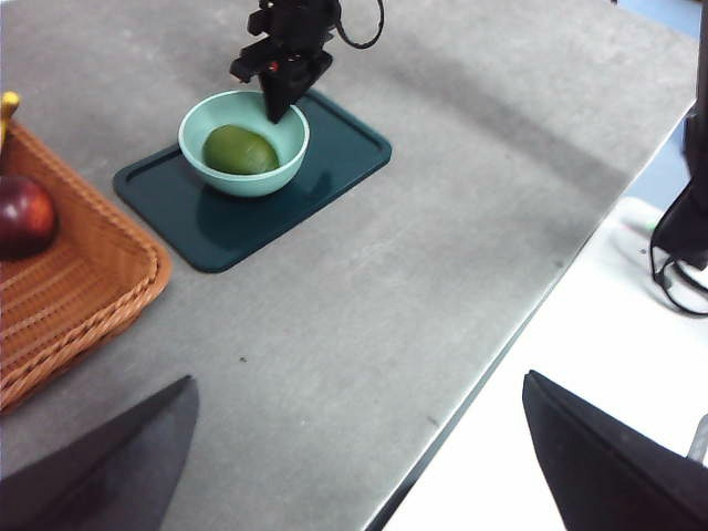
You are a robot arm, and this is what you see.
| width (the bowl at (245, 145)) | 0.122 m. |
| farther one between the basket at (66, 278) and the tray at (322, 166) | The tray. |
